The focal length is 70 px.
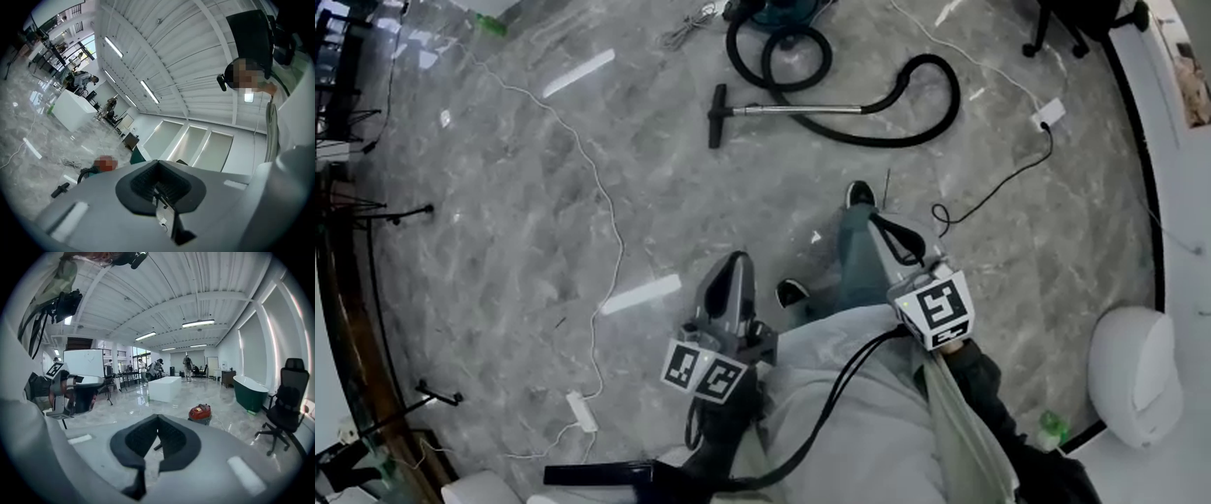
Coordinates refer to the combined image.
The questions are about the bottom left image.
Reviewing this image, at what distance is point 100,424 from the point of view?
3.496ft

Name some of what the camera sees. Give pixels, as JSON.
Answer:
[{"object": "vacuum cleaner", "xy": [200, 411]}]
